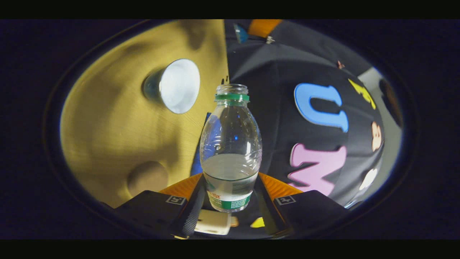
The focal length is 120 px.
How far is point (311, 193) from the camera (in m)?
0.074
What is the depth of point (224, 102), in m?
0.102
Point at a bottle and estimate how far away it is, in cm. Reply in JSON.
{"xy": [230, 142], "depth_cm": 10.0}
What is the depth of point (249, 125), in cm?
10.3
